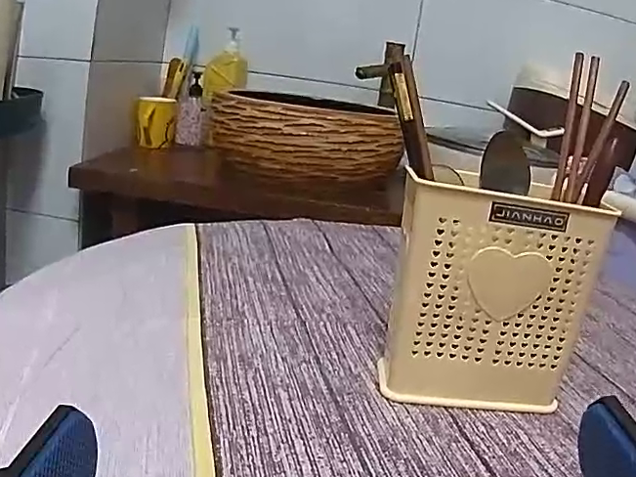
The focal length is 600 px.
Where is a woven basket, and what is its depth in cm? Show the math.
Location: (273, 134)
Edges: (303, 179), (309, 98)
Span in pixels = √((309 − 303)² + (179 − 98)²) = 81 px
Physical span ≈ 13.6 cm
Depth = focal length × physical span ÷ span in pixels = 600 × 13.6 ÷ 81 = 100.7 cm
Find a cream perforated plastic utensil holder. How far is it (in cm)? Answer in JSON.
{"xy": [495, 275], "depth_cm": 37.8}
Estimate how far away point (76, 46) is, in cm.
97.5
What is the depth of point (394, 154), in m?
1.082
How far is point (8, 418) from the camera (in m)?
0.304
